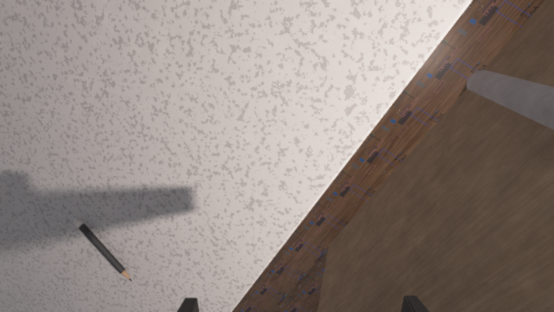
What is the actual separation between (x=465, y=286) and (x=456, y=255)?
0.08 m

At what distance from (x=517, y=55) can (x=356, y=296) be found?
83.4 centimetres

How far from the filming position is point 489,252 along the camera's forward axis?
1.680 feet

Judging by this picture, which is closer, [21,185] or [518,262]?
[21,185]

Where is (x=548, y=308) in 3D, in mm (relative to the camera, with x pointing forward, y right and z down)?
(376, 352, 197)

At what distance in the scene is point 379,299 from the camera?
2.413 ft

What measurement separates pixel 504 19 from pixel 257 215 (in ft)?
3.56

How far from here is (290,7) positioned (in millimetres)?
194

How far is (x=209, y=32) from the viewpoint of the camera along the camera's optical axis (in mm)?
215

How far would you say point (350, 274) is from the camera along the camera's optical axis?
98.0cm

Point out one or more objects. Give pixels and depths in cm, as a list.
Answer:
- pen [101, 247]: 33.3 cm

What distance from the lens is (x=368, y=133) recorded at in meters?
0.21

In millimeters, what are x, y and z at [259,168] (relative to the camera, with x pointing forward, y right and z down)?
(245, -15, 11)

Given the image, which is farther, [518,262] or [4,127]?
[518,262]

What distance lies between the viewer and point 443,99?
1033mm

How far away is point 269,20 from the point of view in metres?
0.20

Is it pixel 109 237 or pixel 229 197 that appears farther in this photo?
pixel 109 237

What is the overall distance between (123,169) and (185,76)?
0.404 ft
